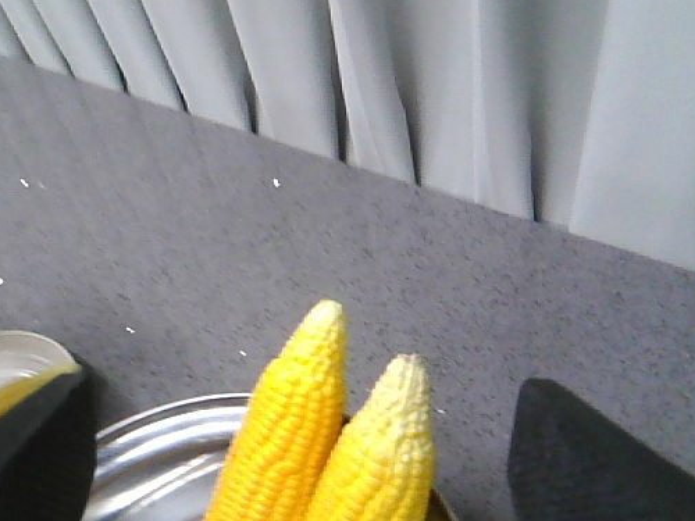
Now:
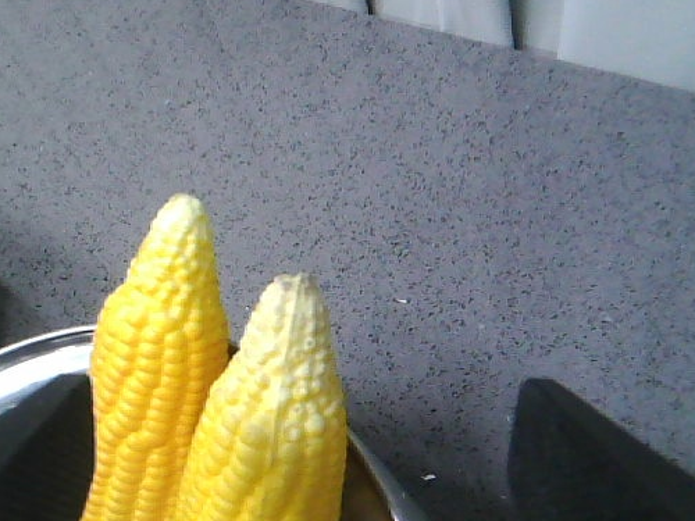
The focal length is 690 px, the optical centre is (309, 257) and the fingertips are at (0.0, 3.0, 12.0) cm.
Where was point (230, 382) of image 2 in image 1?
[362, 422]
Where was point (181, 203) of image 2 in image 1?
[329, 304]
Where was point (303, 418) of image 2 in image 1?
[411, 449]
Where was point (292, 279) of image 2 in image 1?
[410, 356]
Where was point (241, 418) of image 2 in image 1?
[371, 445]
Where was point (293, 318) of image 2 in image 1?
[411, 381]
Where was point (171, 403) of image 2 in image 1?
[308, 442]
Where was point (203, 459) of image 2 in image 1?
[340, 474]
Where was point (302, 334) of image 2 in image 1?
[415, 391]
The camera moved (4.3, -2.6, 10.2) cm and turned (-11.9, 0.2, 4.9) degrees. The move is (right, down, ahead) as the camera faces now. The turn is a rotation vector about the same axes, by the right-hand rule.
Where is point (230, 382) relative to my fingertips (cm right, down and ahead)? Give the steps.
Same point in image 1: (362, 422)
Lens distortion: small
Without the rotation = (362, 422) rotated by (11.9, -0.2, -4.9) degrees = (366, 271)
Parallax in x = 366 - 230 = 136 px
Pixels from centre = 366 - 309 = 57 px
Depth = (focal length * move right - pixels from centre * move ahead) / parallax = (690 * 4.3 - 57 * 10.2) / 136 = (2967 - 581.4) / 136 = 2385.6 / 136 = 17.5 cm
Right of the camera = (x - centre x) * depth / focal length = (230 - 309) * 17.5 / 690 = -2.0 cm
Down from the camera = (y - centre y) * depth / focal length = (382 - 257) * 17.5 / 690 = 3.2 cm
From the fingertips = (right, down, depth) - fingertips = (-2.0, 3.2, 17.5) - (0.0, 3.0, 12.0) = (-2.0, 0.2, 5.5) cm
Between the fingers? no
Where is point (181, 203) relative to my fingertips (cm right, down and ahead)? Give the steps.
Same point in image 1: (329, 304)
Lens distortion: small
Without the rotation = (329, 304) rotated by (11.9, -0.2, -4.9) degrees = (325, 158)
Parallax in x = 325 - 181 = 144 px
Pixels from centre = 325 - 309 = 16 px
Depth = (focal length * move right - pixels from centre * move ahead) / parallax = (690 * 4.3 - 16 * 10.2) / 144 = (2967 - 163.2) / 144 = 2803.8 / 144 = 19.5 cm
Right of the camera = (x - centre x) * depth / focal length = (181 - 309) * 19.5 / 690 = -3.6 cm
Down from the camera = (y - centre y) * depth / focal length = (203 - 257) * 19.5 / 690 = -1.5 cm
From the fingertips = (right, down, depth) - fingertips = (-3.6, -1.5, 19.5) - (0.0, 3.0, 12.0) = (-3.6, -4.5, 7.5) cm
Between the fingers? no
